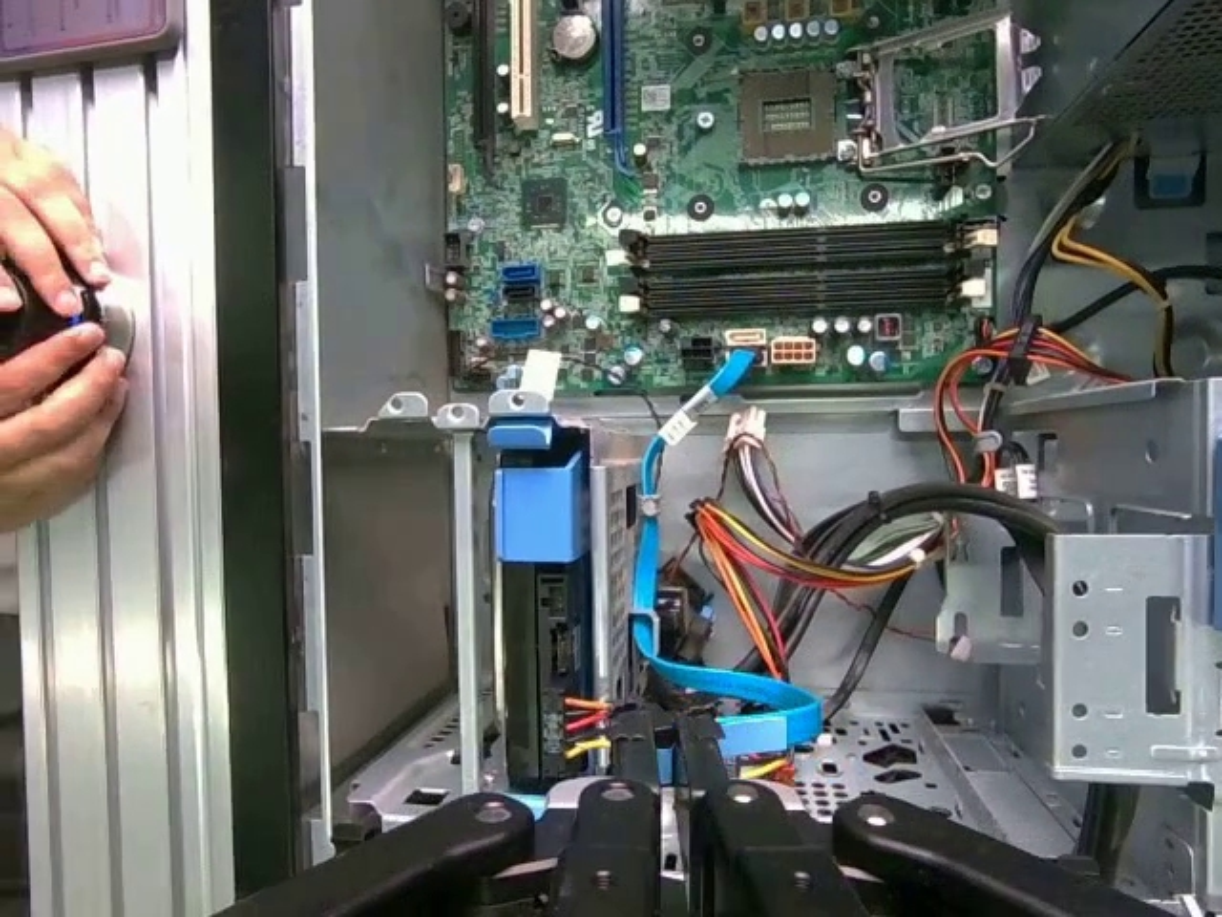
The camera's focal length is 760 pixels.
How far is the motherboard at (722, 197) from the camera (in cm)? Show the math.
True span ≈ 24.6 cm
Edge pixels: (447, 197), (999, 197)
Span in pixels = 999 − 447 = 552 px
Distance from the camera = focal length × true span ÷ span in pixels = 760 × 24.6 ÷ 552 = 33.9 cm
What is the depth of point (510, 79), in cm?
34.8
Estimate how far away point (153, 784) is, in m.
0.414
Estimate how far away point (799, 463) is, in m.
0.344
